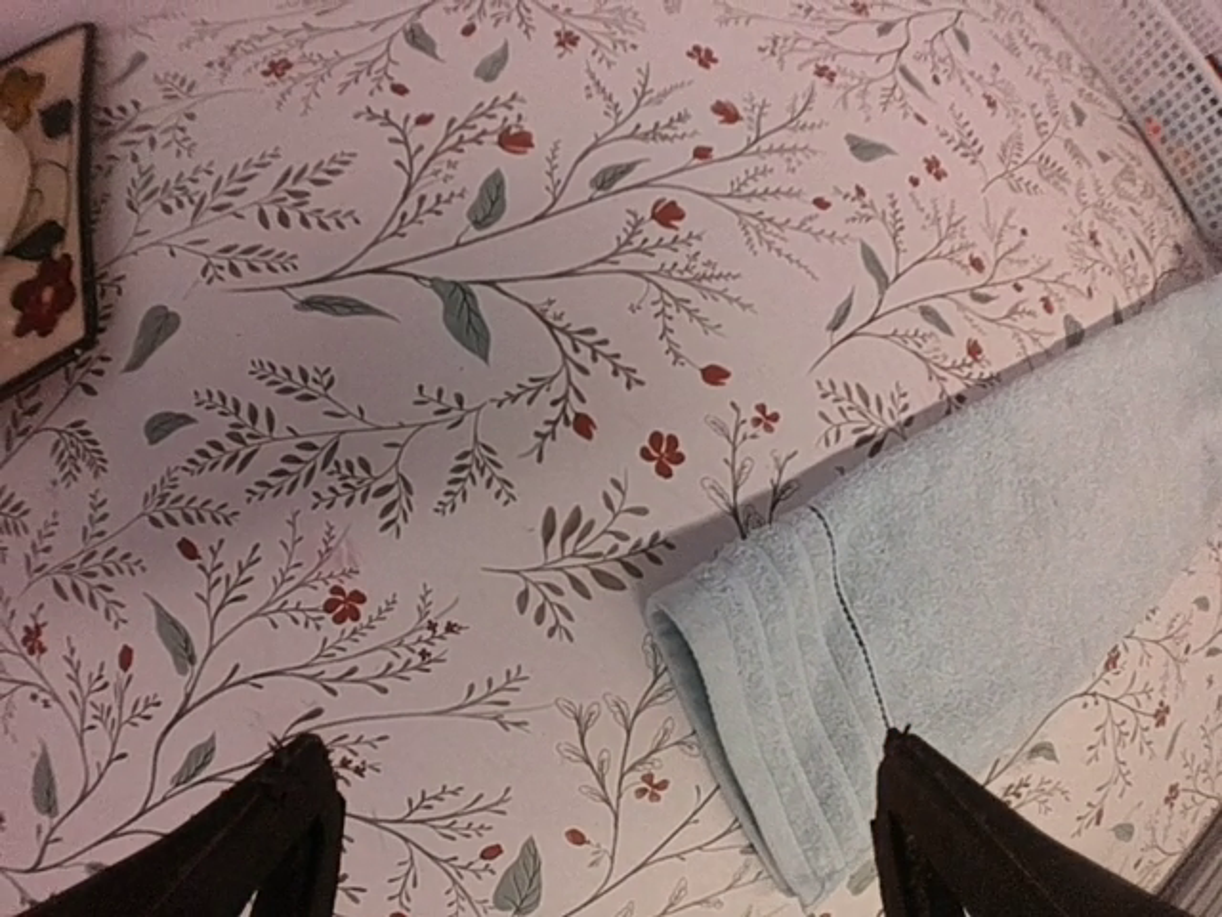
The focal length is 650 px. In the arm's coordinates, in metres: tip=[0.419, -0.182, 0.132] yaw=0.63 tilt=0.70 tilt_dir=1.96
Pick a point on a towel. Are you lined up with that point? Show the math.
Towel: pixel (951, 587)
Spot straight below the gripper: (536, 681)
Error right in the image ≈ 0.174 m
Error up in the image ≈ 0.027 m
Image right, in the arm's axes = (cos(yaw), sin(yaw)) = (cos(0.63), sin(0.63)) = (0.808, 0.589)
Image up, in the arm's axes = (-sin(yaw), cos(yaw)) = (-0.589, 0.808)
Move = error right × image right + error up × image up = 0.174 × (0.808, 0.589) + 0.027 × (-0.589, 0.808) = (0.125, 0.124) m
Goal = tip + move = (0.419, -0.182) + (0.125, 0.124) = (0.544, -0.058) m
Length of the move = √(0.125² + 0.124²) = 0.176 m
Lined up (within 0.02 m)? 0.176 ≥ 0.02, so no
